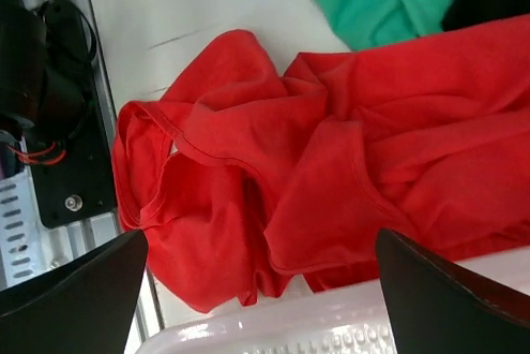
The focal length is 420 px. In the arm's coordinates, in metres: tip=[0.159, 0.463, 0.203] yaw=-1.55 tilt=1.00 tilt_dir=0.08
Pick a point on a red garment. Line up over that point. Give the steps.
Red garment: pixel (457, 141)
Going straight down, the gripper lands at: (281, 241)
Error right in the image ≈ 0.124 m
Error up in the image ≈ 0.069 m
Image right, in the arm's axes = (cos(yaw), sin(yaw)) = (cos(-1.55), sin(-1.55)) = (0.021, -1.000)
Image up, in the arm's axes = (-sin(yaw), cos(yaw)) = (1.000, 0.021)
Move = error right × image right + error up × image up = 0.124 × (0.021, -1.000) + 0.069 × (1.000, 0.021) = (0.072, -0.123) m
New position = tip + move = (0.159, 0.463) + (0.072, -0.123) = (0.231, 0.340) m
Distance to move = √(0.072² + (-0.123)²) = 0.143 m
Lined up before the move (within 0.02 m)? 0.143 ≥ 0.02, so no
